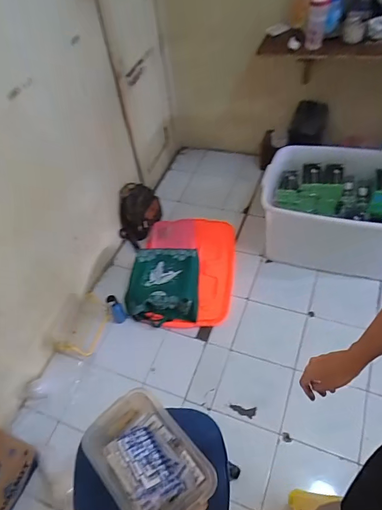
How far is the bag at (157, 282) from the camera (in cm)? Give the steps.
Opposite edges: (159, 248), (159, 326)
Real size ≈ 39.6 cm
Size in pixels = 326 − 248 = 78 px
Focal length ≈ 360 px
Depth = focal length × real size ÷ size in pixels = 360 × 39.6 ÷ 78 = 182.8 cm
